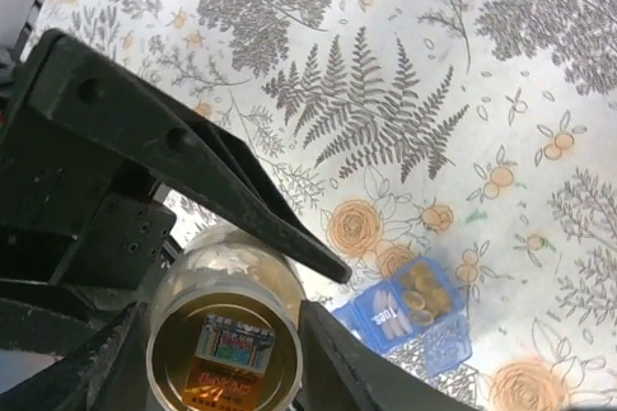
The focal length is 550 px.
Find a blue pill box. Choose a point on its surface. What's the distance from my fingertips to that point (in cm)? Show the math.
Where the fingertips would meet: at (224, 313), depth ≈ 14.9 cm
Blue pill box: at (407, 309), depth ≈ 33.5 cm
Forward = object depth - fingertip depth = 33.5 - 14.9 = 18.6 cm
Right of the fingertips ≈ 11.0 cm
Down from the fingertips ≈ 2.1 cm
Distance = √(forward² + right² + down²) = √(18.6² + 11.0² + 2.1²) = 21.7 cm
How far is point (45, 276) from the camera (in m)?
0.20
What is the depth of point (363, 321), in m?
0.35
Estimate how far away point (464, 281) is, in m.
0.34
